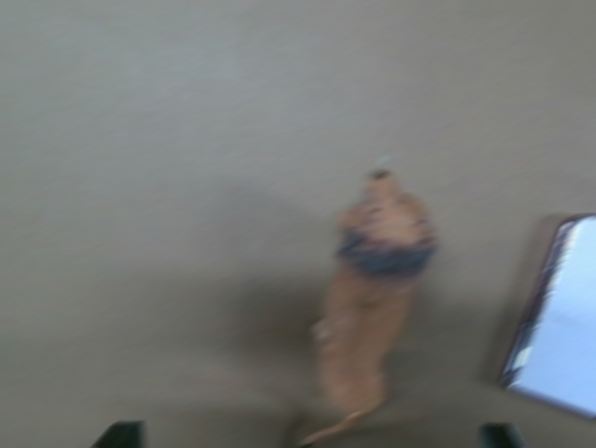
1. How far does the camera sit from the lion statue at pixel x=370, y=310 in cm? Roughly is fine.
About 20 cm.
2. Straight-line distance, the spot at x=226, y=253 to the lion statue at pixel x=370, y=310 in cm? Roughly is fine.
They're about 8 cm apart.
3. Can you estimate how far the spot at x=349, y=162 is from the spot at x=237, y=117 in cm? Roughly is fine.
Looks like 5 cm.
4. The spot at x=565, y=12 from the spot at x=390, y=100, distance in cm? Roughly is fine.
Approximately 9 cm.
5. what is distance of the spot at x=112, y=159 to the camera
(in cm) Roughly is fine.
Roughly 25 cm from the viewpoint.
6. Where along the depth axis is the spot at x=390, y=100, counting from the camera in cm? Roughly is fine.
The depth is 25 cm.
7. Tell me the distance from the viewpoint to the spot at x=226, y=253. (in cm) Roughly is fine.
Roughly 26 cm from the viewpoint.
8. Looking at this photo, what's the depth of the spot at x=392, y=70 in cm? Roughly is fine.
It's roughly 25 cm from the lens.
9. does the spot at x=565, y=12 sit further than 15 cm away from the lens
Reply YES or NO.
YES
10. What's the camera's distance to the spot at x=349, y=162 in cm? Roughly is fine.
It's 25 cm away.
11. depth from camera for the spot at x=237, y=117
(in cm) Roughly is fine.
Depth: 25 cm.
